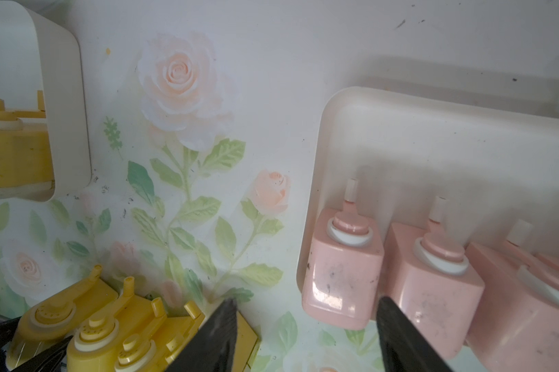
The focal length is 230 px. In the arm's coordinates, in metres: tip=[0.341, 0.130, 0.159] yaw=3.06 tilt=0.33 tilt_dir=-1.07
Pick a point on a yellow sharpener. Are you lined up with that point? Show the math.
Yellow sharpener: pixel (51, 319)
Where the gripper would land: (328, 225)
Offset right in the image ≈ -0.298 m
Offset up in the image ≈ -0.123 m
Image right, in the arm's axes = (cos(yaw), sin(yaw)) = (cos(3.06), sin(3.06)) = (-0.997, 0.082)
Image up, in the arm's axes = (-sin(yaw), cos(yaw)) = (-0.082, -0.997)
Move = offset right × image right + offset up × image up = -0.298 × (-0.997, 0.082) + (-0.123) × (-0.082, -0.997) = (0.307, 0.098) m
Goal = tip + move = (0.341, 0.130) + (0.307, 0.098) = (0.648, 0.228) m
Length of the move = √(0.307² + 0.098²) = 0.322 m
Lined up (within 0.02 m)? 0.322 ≥ 0.02, so no
